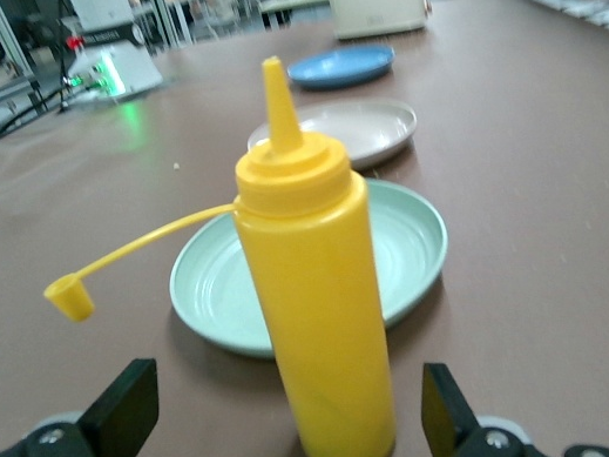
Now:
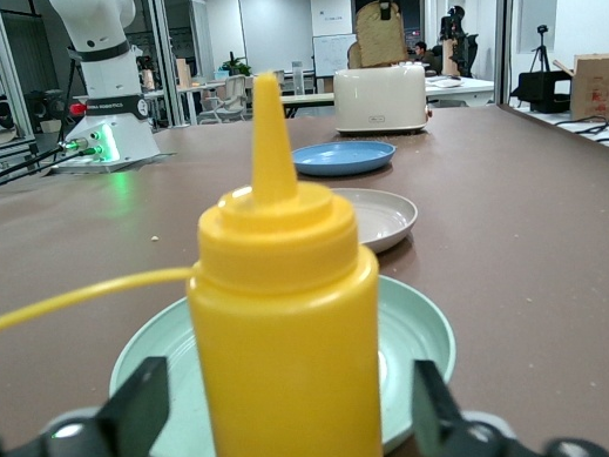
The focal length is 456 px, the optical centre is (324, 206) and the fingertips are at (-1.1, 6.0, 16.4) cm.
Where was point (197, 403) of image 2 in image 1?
[243, 297]
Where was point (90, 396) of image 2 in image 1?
[155, 305]
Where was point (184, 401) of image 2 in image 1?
[232, 296]
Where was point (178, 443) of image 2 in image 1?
[232, 327]
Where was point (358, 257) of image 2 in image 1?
[352, 184]
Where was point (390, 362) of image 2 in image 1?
[394, 254]
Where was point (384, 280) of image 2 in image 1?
[387, 186]
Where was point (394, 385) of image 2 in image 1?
[399, 271]
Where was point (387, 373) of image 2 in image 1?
[393, 262]
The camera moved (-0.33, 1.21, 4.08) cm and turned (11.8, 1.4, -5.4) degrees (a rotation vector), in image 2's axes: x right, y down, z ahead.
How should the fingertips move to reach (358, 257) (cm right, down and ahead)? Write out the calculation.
Same point in image 1: (352, 184)
Lens distortion: small
With the camera's turn undone = (352, 184) rotated by (-11.8, -1.4, 5.4) degrees = (339, 281)
Parallax in y = 281 - 257 = 24 px
Pixels from centre = 281 - 206 = 75 px
Depth = (focal length * move down - pixels from centre * move ahead) / parallax = (456 * 1.21 - 75 * 4.08) / 24 = (551.76 - 306) / 24 = 245.76 / 24 = 10.2 cm
Right of the camera = (x - centre x) * depth / focal length = (358 - 324) * 10.2 / 456 = 0.8 cm
Down from the camera = (y - centre y) * depth / focal length = (257 - 206) * 10.2 / 456 = 1.1 cm
Offset = (right, down, depth) - fingertips = (0.8, 1.1, 10.2) - (-1.1, 6.0, 16.4) = (1.9, -4.9, -6.2) cm
Between the fingers? no
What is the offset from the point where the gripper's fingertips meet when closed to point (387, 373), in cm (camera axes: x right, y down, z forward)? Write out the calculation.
Same point in image 1: (393, 262)
Lens distortion: small
With the camera's turn undone = (393, 262) rotated by (-11.8, -1.4, 5.4) degrees = (374, 367)
Parallax in x = 374 - 387 = -13 px
Pixels from centre = 374 - 324 = 50 px
Depth = (focal length * move right - pixels from centre * move ahead) / parallax = (456 * (-0.33) - 50 * 4.08) / (-13) = (-150.48 - 204) / (-13) = -354.48 / (-13) = 27.3 cm
Right of the camera = (x - centre x) * depth / focal length = (387 - 324) * 27.3 / 456 = 3.8 cm
Down from the camera = (y - centre y) * depth / focal length = (373 - 206) * 27.3 / 456 = 10.0 cm
Offset = (right, down, depth) - fingertips = (3.8, 10.0, 27.3) - (-1.1, 6.0, 16.4) = (4.9, 4.0, 10.9) cm
Between the fingers? no
